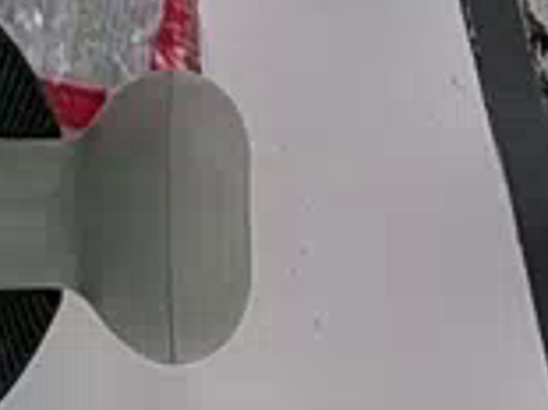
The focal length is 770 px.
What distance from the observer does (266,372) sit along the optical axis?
0.35 metres

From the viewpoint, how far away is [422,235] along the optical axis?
1.498 ft

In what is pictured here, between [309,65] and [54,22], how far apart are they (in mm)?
177

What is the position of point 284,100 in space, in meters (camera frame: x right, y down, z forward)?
(0.006, -0.054, 0.401)

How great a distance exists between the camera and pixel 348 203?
1.370 feet

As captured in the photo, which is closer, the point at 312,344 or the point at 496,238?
the point at 312,344

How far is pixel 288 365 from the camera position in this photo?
35.9cm

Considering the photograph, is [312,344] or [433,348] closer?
[312,344]

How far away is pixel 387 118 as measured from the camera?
461 millimetres

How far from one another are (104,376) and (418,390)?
19.5cm

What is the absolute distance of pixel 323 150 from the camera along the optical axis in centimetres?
41.4

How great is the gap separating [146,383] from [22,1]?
0.15 m

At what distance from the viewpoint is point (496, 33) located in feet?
7.43

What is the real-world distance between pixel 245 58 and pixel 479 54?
1902 mm

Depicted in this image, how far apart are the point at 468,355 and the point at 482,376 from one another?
0.02 meters

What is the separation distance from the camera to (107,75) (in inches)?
11.43

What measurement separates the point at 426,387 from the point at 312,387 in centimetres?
8.9

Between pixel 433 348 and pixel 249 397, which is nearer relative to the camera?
pixel 249 397

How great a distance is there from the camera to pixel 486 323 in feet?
1.57

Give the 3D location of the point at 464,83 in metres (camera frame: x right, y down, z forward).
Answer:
(0.133, -0.085, 0.533)

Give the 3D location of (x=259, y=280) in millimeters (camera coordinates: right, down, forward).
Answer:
(-6, 36, 359)

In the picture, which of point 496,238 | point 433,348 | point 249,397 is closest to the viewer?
point 249,397

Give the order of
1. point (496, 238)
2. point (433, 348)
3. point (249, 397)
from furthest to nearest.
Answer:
1. point (496, 238)
2. point (433, 348)
3. point (249, 397)
